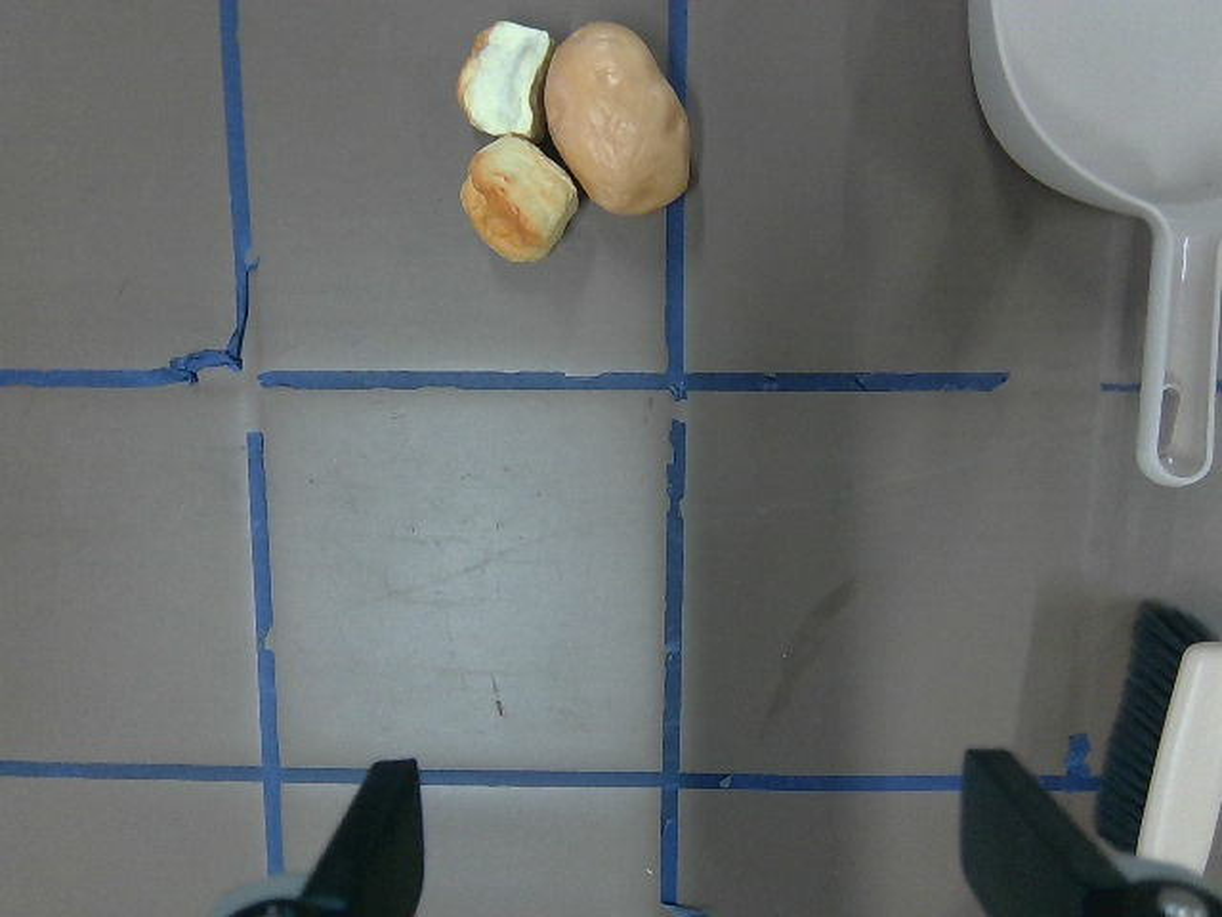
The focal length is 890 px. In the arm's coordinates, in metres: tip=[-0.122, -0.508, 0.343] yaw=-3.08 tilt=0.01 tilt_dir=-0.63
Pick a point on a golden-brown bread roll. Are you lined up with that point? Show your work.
Golden-brown bread roll: at (617, 115)
Where the gripper would land: (649, 499)
Error right in the image ≈ -0.013 m
Error up in the image ≈ 0.193 m
Image right, in the arm's axes = (cos(yaw), sin(yaw)) = (cos(-3.08), sin(-3.08)) = (-0.998, -0.062)
Image up, in the arm's axes = (-sin(yaw), cos(yaw)) = (0.062, -0.998)
Move = error right * image right + error up * image up = -0.013 * (-0.998, -0.062) + 0.193 * (0.062, -0.998) = (0.025, -0.192) m
Goal = tip + move = (-0.122, -0.508) + (0.025, -0.192) = (-0.097, -0.700) m
Distance to move = sqrt(0.025^2 + (-0.192)^2) = 0.194 m
Lined up (within 0.02 m)? 0.194 >= 0.02, so no
